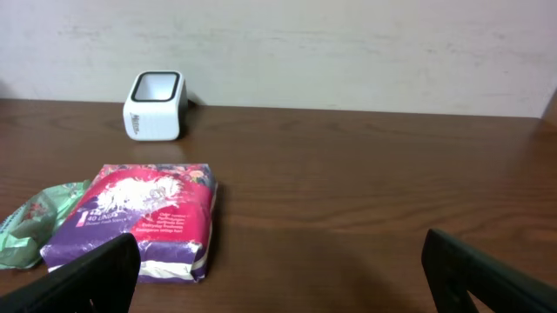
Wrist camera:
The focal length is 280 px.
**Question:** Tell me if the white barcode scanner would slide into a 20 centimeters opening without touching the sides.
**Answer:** yes

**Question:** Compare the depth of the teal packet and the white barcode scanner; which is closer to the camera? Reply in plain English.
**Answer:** The teal packet is nearer the lens.

